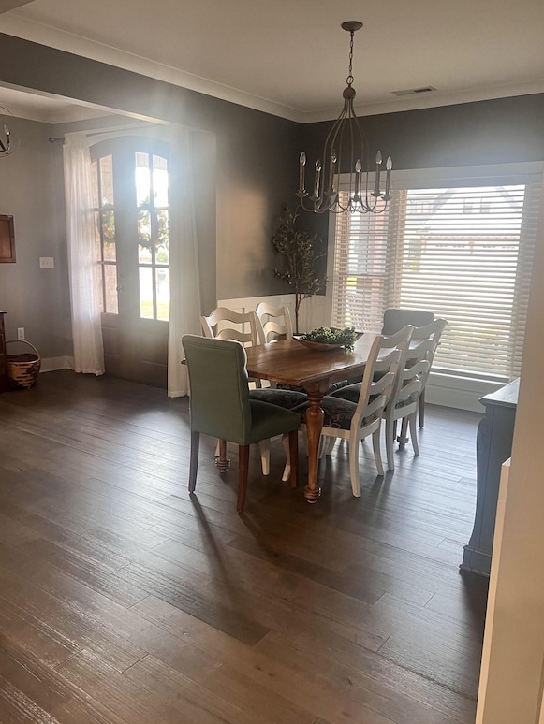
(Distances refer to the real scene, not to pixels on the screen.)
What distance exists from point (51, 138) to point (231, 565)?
18.4 ft

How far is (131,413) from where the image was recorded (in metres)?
5.39

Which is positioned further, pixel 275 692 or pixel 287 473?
pixel 287 473

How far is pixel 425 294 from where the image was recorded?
5785 mm

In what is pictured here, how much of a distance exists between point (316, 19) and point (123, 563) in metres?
3.23

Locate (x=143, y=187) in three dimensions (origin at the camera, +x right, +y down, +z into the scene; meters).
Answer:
(-1.29, -1.76, 6.12)

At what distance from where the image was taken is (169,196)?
563cm

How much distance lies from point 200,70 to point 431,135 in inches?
83.8

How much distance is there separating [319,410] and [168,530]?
1100 millimetres

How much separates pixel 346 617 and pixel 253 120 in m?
4.61

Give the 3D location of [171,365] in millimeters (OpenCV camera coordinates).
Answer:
(-979, 33, 5913)

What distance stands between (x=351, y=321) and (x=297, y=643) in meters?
4.33

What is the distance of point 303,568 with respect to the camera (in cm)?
286

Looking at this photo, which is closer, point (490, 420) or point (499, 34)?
point (490, 420)

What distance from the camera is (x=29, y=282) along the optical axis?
22.1 ft

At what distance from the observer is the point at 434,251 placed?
5686 mm

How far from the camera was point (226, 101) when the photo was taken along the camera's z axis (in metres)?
5.34

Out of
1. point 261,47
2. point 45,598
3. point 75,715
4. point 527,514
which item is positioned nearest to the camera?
point 527,514

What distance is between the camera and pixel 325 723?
6.38 feet

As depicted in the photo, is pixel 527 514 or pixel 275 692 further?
pixel 275 692

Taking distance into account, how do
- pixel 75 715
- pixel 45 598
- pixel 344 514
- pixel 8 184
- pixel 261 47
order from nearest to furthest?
pixel 75 715, pixel 45 598, pixel 344 514, pixel 261 47, pixel 8 184

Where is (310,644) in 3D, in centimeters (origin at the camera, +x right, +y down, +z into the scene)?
(15, 110, 233)

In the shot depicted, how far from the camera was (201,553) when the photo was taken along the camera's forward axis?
2984 mm
